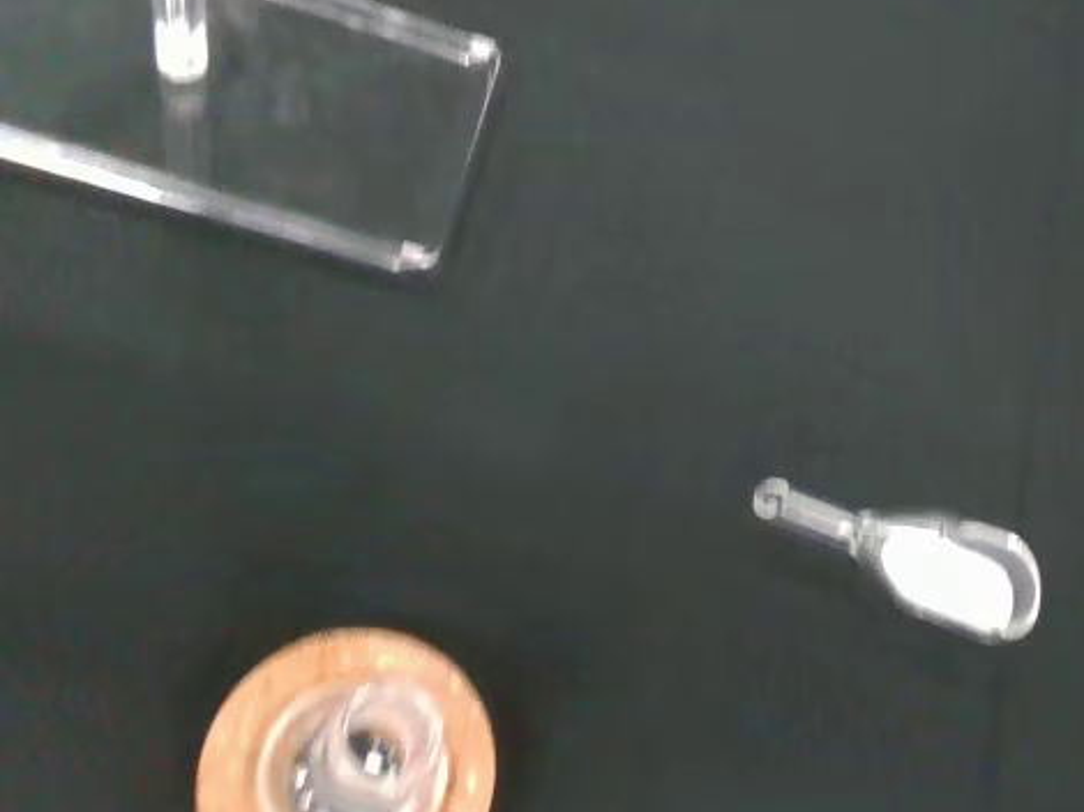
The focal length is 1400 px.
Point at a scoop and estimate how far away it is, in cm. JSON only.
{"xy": [923, 564], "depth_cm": 49.5}
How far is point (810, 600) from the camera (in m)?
0.483
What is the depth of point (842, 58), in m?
0.579
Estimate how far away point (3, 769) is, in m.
0.388
